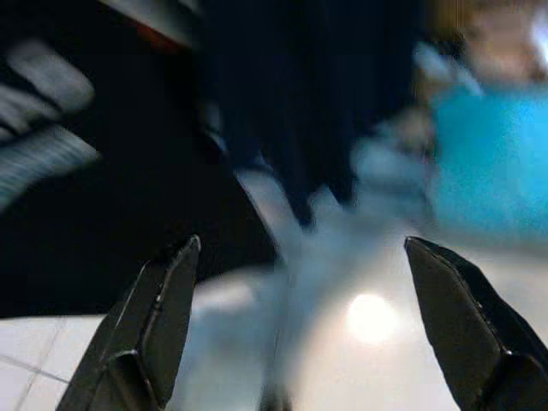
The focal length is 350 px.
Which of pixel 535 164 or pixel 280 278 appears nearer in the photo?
pixel 535 164

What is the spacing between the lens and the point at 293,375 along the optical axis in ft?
2.371

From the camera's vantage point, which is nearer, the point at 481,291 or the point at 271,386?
the point at 481,291

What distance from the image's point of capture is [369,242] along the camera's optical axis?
0.803m

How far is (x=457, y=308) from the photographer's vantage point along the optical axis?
0.270ft

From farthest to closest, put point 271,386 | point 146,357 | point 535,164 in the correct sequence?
point 271,386 → point 535,164 → point 146,357

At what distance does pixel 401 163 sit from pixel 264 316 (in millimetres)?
500

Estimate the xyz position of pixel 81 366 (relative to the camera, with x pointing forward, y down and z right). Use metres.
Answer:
(0.065, 0.031, -0.036)

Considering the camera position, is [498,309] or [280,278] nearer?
[498,309]

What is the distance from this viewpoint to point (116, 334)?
0.228 feet

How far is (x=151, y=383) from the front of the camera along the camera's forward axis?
0.235 feet

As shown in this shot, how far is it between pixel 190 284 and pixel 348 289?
0.715m

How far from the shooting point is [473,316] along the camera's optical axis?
0.076 metres

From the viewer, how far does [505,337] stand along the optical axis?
0.223 feet

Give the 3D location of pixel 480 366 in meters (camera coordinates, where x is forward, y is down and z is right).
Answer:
(0.072, 0.035, 0.044)

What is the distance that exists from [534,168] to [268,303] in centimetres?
58.2

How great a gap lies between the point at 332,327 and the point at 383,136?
480mm

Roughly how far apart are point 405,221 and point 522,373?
0.782 metres

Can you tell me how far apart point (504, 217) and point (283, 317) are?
48.2 centimetres

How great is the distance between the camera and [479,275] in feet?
0.271

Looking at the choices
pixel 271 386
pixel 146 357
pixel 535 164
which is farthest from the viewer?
pixel 271 386

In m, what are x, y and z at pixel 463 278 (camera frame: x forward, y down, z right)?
(0.082, 0.019, 0.046)

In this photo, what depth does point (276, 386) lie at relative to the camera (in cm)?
72.1
